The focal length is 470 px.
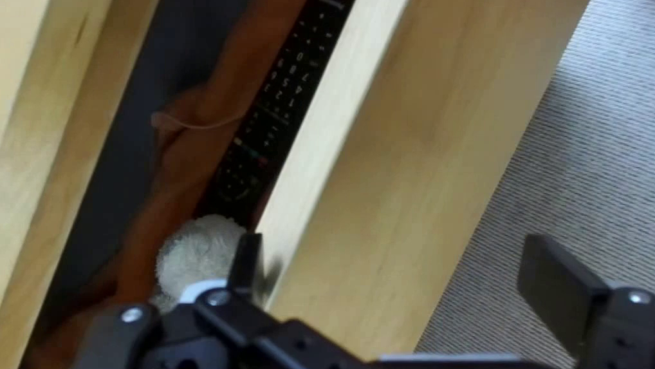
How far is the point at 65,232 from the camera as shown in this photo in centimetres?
22.5

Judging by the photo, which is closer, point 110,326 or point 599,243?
point 110,326

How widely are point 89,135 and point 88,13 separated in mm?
56

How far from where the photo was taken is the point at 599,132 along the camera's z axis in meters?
0.788

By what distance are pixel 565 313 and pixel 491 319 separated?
0.780 meters

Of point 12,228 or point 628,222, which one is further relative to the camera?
point 628,222

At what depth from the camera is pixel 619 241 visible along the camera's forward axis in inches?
30.15

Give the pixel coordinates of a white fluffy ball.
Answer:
(199, 252)

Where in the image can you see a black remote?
(285, 94)

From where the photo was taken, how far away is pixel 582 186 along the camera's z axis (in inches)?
31.48

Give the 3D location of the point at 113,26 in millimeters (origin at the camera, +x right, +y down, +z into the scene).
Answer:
(-91, -68, 199)

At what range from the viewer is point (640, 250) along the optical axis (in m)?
0.750

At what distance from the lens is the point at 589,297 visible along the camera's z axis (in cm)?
12.7

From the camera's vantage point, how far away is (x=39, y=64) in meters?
0.174

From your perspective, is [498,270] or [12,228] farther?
[498,270]

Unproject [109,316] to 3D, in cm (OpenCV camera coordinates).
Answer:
(-4.9, 3.0, 10.2)

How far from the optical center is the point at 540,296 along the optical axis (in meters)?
0.151

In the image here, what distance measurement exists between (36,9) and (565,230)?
0.825 meters
